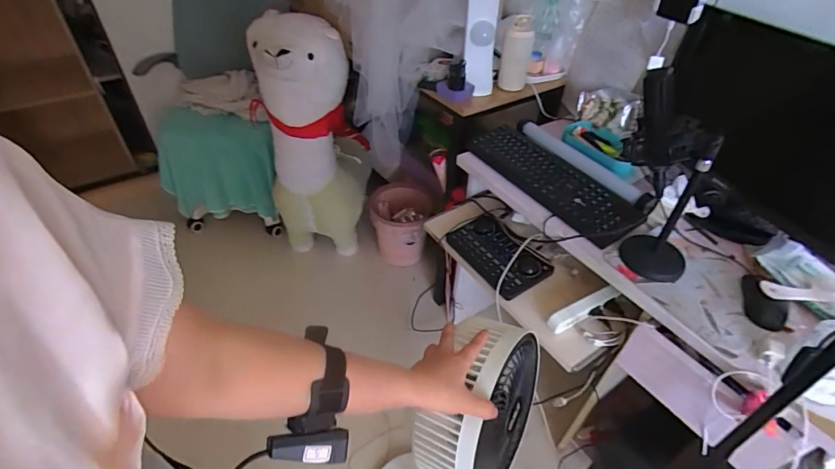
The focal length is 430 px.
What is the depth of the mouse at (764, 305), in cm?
73.2
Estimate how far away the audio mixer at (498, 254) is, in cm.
98.1
